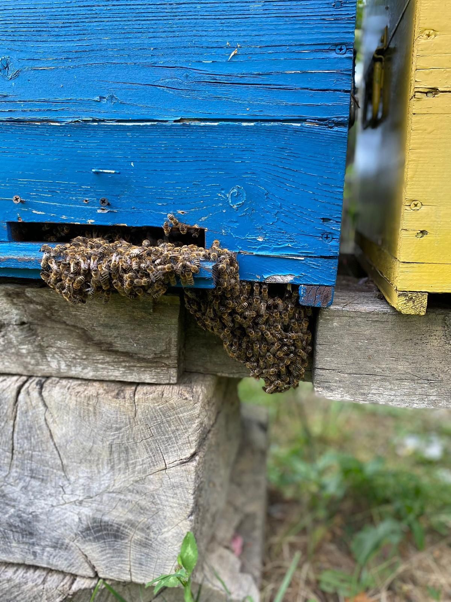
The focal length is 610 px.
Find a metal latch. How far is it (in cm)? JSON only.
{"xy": [376, 87], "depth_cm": 57.0}
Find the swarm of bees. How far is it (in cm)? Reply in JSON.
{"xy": [214, 310], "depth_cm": 48.6}
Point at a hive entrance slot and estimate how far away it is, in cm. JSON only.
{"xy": [99, 232], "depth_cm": 52.0}
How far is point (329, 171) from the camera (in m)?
0.47
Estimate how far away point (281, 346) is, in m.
0.50
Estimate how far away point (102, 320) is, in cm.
52.6
